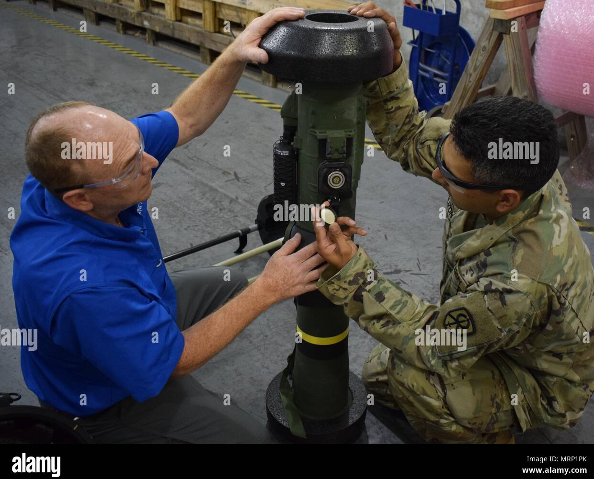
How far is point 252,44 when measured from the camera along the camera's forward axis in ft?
6.52

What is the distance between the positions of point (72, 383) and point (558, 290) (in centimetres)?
161

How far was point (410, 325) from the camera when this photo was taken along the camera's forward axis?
2.09 metres

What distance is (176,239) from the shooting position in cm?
399

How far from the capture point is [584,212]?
4.28 meters

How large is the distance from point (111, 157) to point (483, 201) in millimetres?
1192

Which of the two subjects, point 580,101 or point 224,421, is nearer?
point 224,421

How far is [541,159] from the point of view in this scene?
1.84 metres

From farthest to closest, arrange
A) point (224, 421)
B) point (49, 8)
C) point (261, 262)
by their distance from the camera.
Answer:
point (49, 8), point (261, 262), point (224, 421)

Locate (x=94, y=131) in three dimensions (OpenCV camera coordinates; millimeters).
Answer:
(-617, -330, 1869)

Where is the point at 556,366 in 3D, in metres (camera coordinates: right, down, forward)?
(0.94, 0.46, 2.22)

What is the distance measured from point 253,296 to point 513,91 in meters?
3.29

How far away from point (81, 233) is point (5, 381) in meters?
1.36

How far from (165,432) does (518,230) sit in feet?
4.59

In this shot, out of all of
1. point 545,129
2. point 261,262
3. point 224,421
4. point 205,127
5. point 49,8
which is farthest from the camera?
point 49,8

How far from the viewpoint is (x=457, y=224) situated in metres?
2.37

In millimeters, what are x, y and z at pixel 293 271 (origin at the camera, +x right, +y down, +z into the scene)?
(-10, 104, 2011)

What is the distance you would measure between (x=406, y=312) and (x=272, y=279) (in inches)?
18.8

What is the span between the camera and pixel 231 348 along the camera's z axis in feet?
10.2

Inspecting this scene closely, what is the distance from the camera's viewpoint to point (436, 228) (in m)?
4.06

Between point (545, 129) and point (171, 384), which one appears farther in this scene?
point (171, 384)

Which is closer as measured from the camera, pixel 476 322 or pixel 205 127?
pixel 476 322

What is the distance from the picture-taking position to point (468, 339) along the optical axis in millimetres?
1999
